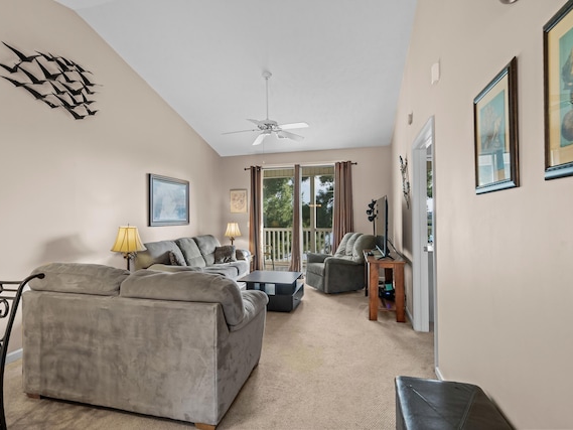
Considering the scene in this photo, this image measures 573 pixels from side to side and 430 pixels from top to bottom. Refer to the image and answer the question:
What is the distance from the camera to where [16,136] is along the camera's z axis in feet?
8.79

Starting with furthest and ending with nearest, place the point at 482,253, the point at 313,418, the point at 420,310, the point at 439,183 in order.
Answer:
the point at 420,310 > the point at 439,183 > the point at 313,418 > the point at 482,253

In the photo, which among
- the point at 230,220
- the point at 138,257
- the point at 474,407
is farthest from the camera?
the point at 230,220

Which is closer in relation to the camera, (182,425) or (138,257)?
(182,425)

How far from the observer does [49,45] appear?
300 cm

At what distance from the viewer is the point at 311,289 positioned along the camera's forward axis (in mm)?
5157

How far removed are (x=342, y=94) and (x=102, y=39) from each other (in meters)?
3.21

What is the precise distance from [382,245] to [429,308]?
54.7 inches

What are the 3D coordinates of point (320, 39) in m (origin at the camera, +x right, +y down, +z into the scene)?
(0.38, -1.98, 3.43)

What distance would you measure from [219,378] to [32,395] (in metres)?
1.40

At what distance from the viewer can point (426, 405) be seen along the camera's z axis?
1.29 m

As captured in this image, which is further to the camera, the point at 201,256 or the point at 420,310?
the point at 201,256

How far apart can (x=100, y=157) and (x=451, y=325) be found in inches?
158

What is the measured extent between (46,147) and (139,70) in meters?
1.84

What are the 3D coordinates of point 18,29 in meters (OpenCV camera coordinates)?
(-2.48, -1.72, 2.71)

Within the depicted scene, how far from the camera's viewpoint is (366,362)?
2636mm

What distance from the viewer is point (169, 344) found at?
1.73 meters

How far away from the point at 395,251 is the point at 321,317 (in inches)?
60.3

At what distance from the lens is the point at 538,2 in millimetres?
1052

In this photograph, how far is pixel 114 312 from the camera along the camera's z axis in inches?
70.6

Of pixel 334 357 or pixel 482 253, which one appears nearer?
pixel 482 253

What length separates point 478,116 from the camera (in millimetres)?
1551

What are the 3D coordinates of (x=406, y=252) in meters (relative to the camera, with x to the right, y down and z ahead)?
(1.52, 0.48, 3.91)
